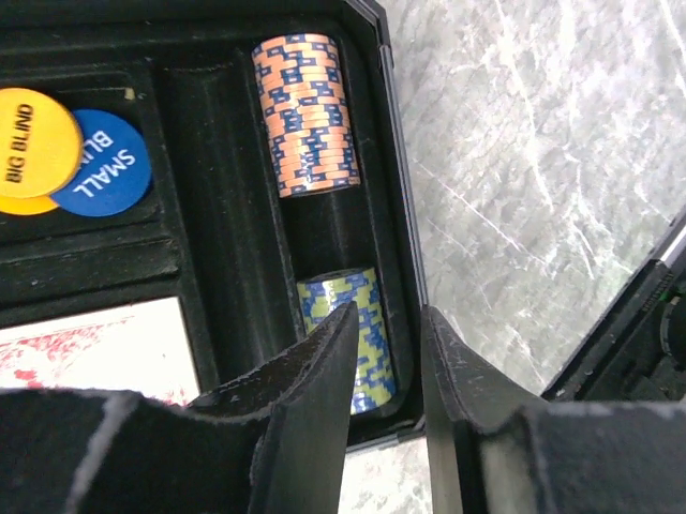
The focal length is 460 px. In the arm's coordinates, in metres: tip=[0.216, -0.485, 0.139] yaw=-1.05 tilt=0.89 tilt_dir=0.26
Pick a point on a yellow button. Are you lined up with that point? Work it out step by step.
Yellow button: at (19, 133)
Going straight down, the gripper lands at: (349, 291)
Gap right in the image: about -0.141 m
Gap up in the image: about 0.069 m
Image right, in the arm's axes = (cos(yaw), sin(yaw)) = (cos(-1.05), sin(-1.05)) = (0.498, -0.867)
Image up, in the arm's axes = (-sin(yaw), cos(yaw)) = (0.867, 0.498)
Move = gap right * image right + gap up * image up = -0.141 * (0.498, -0.867) + 0.069 * (0.867, 0.498) = (-0.010, 0.157) m
Target = tip + move = (0.216, -0.485) + (-0.010, 0.157) = (0.206, -0.328) m
Distance to move = sqrt((-0.010)^2 + 0.157^2) = 0.157 m
Lined up (within 0.02 m)? 0.157 >= 0.02, so no
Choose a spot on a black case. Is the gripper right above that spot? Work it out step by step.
Black case: at (214, 245)
Going straight down, the gripper lands at: (349, 291)
Gap right in the image: about -0.063 m
Gap up in the image: about 0.021 m
Image right, in the arm's axes = (cos(yaw), sin(yaw)) = (cos(-1.05), sin(-1.05)) = (0.498, -0.867)
Image up, in the arm's axes = (-sin(yaw), cos(yaw)) = (0.867, 0.498)
Move = gap right * image right + gap up * image up = -0.063 * (0.498, -0.867) + 0.021 * (0.867, 0.498) = (-0.013, 0.065) m
Target = tip + move = (0.216, -0.485) + (-0.013, 0.065) = (0.203, -0.420) m
Distance to move = sqrt((-0.013)^2 + 0.065^2) = 0.066 m
Lined up (within 0.02 m)? 0.066 >= 0.02, so no
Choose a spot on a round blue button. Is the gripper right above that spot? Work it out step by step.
Round blue button: at (107, 186)
Going straight down, the gripper lands at: (349, 291)
Gap right in the image: about -0.110 m
Gap up in the image: about 0.048 m
Image right, in the arm's axes = (cos(yaw), sin(yaw)) = (cos(-1.05), sin(-1.05)) = (0.498, -0.867)
Image up, in the arm's axes = (-sin(yaw), cos(yaw)) = (0.867, 0.498)
Move = gap right * image right + gap up * image up = -0.110 * (0.498, -0.867) + 0.048 * (0.867, 0.498) = (-0.013, 0.119) m
Target = tip + move = (0.216, -0.485) + (-0.013, 0.119) = (0.203, -0.366) m
Distance to move = sqrt((-0.013)^2 + 0.119^2) = 0.120 m
Lined up (within 0.02 m)? 0.120 >= 0.02, so no
